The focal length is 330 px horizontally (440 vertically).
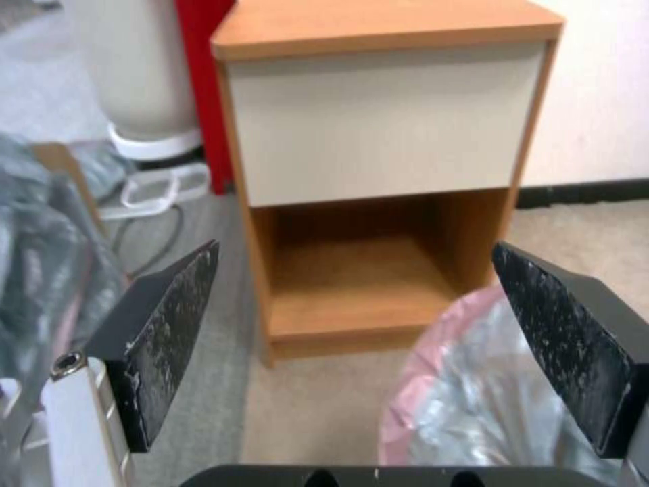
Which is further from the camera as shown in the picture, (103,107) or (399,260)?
(103,107)

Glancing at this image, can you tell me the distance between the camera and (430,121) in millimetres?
408

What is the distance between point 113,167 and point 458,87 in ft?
3.354

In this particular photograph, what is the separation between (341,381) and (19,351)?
0.557m

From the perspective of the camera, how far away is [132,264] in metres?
0.810

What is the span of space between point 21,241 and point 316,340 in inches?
21.88

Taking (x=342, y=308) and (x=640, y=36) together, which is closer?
(x=342, y=308)

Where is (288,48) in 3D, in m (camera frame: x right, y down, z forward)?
(-0.037, -0.153, 0.347)

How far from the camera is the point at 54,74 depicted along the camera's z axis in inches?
71.49

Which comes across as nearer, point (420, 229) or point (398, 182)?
point (398, 182)

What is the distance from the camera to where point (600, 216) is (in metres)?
0.873

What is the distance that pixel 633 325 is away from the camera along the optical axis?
0.076 m

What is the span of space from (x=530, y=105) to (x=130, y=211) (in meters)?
0.971

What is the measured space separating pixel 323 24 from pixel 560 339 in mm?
356

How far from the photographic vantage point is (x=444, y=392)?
0.872 ft

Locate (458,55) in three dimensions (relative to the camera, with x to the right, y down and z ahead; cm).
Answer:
(15.2, -15.8, 36.9)

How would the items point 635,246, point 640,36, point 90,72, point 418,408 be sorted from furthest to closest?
1. point 90,72
2. point 635,246
3. point 640,36
4. point 418,408

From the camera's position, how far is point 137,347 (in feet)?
0.254

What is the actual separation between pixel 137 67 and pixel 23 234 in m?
0.460

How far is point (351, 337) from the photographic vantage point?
59.7 centimetres

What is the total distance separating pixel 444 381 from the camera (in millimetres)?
270

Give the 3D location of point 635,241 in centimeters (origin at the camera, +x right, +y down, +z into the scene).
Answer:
(77.6, -0.1, 80.7)

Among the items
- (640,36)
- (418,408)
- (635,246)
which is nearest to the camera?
(418,408)
